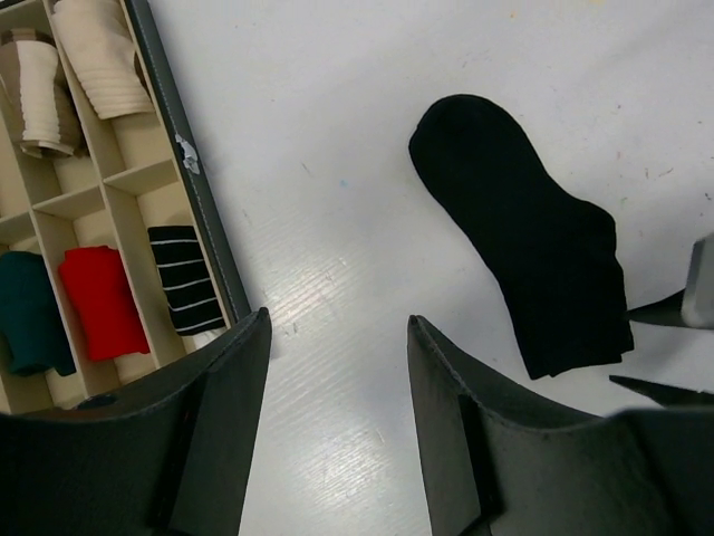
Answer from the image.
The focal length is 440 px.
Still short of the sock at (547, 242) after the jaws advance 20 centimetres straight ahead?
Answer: no
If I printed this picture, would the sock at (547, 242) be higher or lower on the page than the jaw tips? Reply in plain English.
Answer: In the picture, the sock at (547, 242) appears higher than the jaw tips.
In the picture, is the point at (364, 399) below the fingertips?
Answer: Yes.
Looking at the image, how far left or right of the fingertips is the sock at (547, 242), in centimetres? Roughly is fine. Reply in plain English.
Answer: Measured left/right from the fingertips, the sock at (547, 242) sits 16 centimetres to the right.
